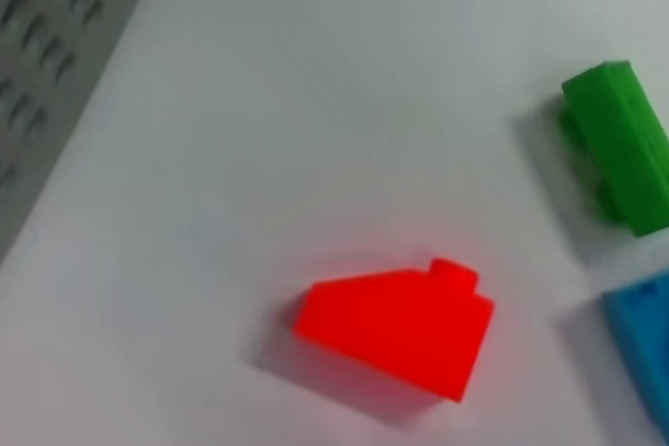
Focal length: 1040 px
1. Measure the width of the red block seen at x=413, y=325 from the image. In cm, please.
1.8
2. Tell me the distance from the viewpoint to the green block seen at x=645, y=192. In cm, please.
18.6
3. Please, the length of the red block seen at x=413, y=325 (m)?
0.029
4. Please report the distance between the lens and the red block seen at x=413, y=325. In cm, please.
18.5
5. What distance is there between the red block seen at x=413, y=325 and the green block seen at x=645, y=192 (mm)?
48
